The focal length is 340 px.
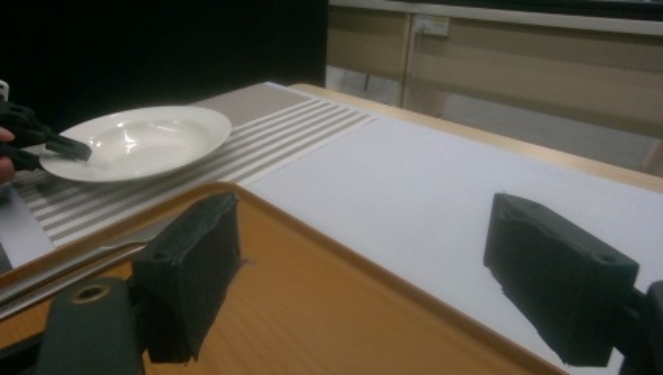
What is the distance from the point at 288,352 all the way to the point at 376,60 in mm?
1454

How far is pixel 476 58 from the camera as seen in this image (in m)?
1.252

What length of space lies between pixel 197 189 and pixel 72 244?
11.7 centimetres

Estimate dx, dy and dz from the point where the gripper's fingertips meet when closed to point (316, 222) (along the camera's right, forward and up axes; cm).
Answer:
(-2.3, 22.5, -2.9)

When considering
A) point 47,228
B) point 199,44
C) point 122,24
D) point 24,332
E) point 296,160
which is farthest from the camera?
point 199,44

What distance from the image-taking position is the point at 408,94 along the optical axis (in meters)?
1.469

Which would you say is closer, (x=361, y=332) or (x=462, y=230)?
(x=361, y=332)

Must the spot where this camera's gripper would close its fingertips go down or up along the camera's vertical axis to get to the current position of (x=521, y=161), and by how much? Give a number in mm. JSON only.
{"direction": "up", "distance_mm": 40}

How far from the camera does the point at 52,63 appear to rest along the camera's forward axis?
19.89 inches

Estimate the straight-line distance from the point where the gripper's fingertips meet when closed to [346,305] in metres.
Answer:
0.160

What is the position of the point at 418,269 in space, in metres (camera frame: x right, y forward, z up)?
(0.073, 0.285, -0.069)

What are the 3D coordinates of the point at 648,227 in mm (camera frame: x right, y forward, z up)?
(314, 335, -40)

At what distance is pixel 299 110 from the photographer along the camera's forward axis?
595mm

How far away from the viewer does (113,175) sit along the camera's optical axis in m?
0.371

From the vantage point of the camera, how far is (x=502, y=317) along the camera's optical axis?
24.6 centimetres

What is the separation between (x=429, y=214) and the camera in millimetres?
349

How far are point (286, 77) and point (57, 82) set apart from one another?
0.496 metres

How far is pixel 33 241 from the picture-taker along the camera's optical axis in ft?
1.012

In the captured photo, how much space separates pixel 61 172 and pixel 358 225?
12.24 inches

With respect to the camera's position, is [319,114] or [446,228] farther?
[319,114]

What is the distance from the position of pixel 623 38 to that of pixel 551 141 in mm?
371

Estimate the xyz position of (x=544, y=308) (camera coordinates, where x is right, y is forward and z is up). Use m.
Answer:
(0.050, 0.079, -0.028)

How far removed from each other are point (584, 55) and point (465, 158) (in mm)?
964

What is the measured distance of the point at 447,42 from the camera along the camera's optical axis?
128.5 centimetres

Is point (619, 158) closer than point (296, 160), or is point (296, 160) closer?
point (296, 160)

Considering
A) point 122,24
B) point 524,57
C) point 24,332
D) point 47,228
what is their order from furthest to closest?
point 524,57 → point 122,24 → point 47,228 → point 24,332

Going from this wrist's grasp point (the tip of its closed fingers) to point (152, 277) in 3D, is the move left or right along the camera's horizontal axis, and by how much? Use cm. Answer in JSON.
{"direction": "left", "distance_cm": 4.1}
